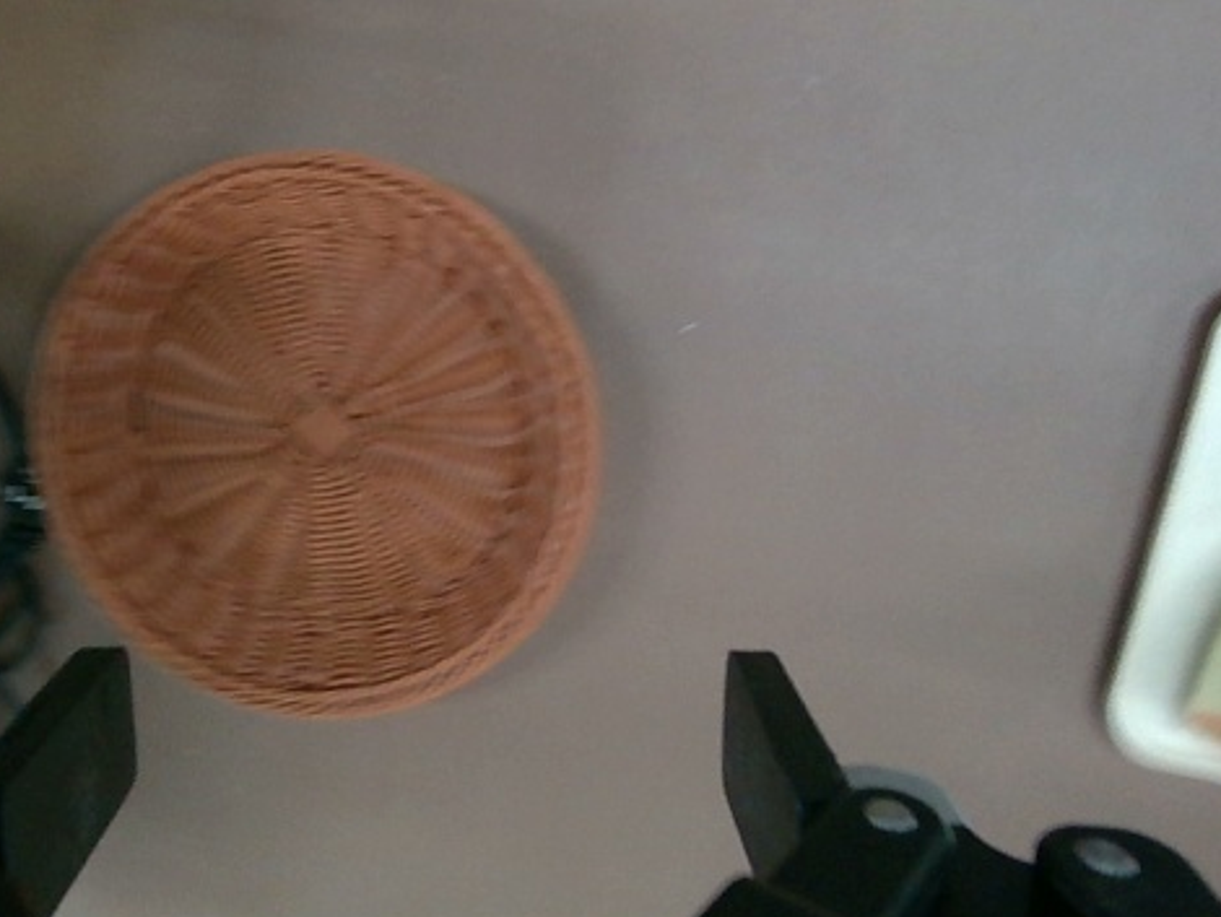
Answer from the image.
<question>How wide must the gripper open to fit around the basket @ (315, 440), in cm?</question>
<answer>Roughly 29.2 cm.</answer>
